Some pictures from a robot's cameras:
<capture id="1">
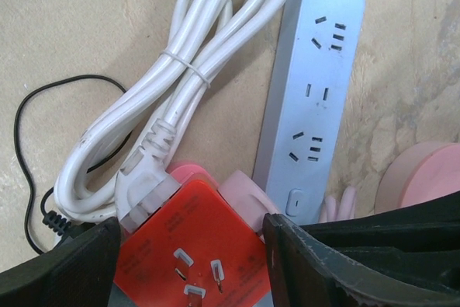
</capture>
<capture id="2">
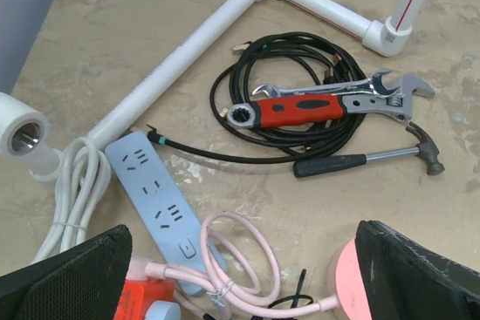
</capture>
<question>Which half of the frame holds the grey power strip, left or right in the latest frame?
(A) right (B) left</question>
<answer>(B) left</answer>
